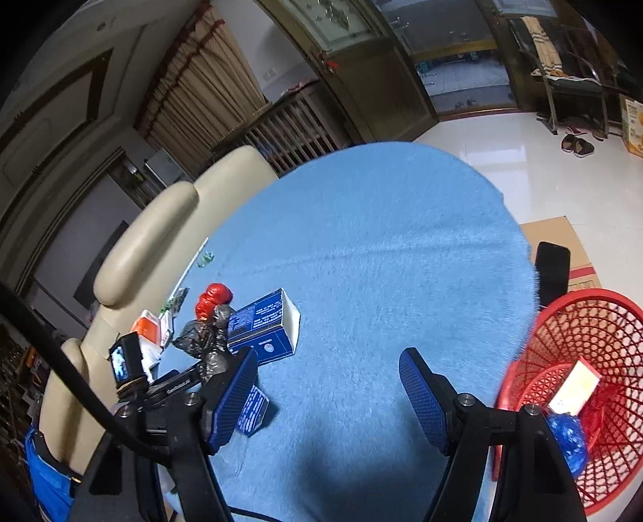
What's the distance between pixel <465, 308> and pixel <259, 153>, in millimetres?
From pixel <465, 308> to pixel <259, 153> it is 1112mm.

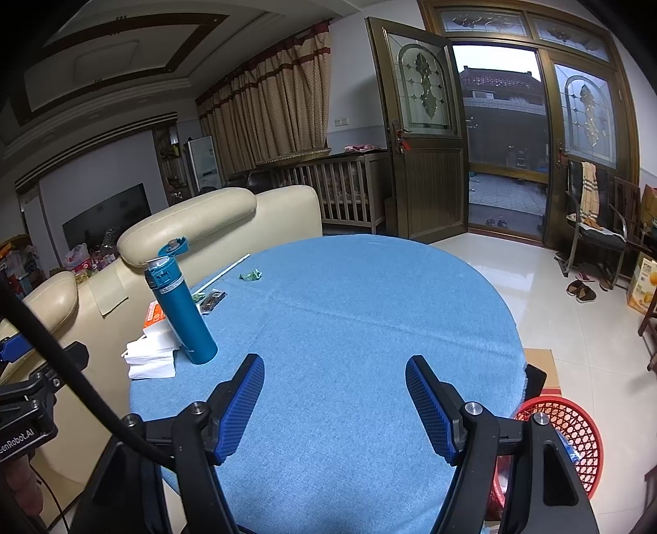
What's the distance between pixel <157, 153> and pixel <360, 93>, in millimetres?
From pixel <157, 153> to pixel <360, 93> it is 3579mm.

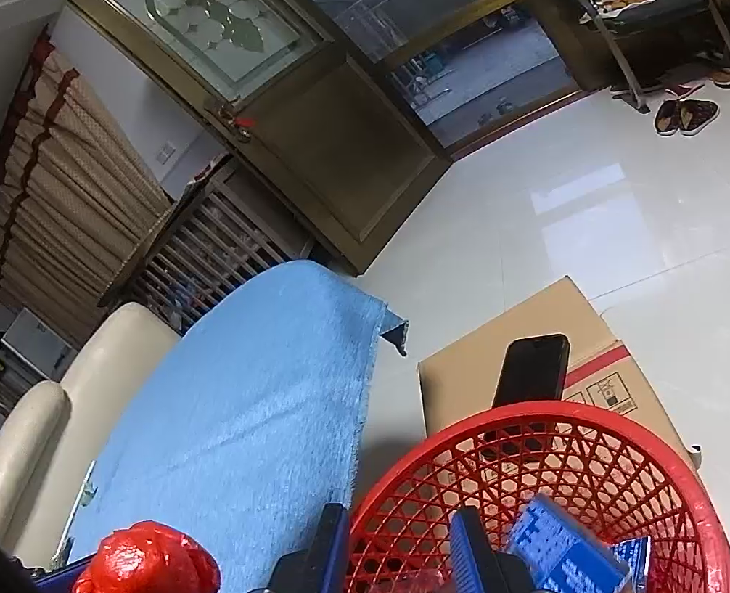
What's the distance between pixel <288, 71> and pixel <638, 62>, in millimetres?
From pixel <288, 71> to pixel <638, 62> it is 1786mm.

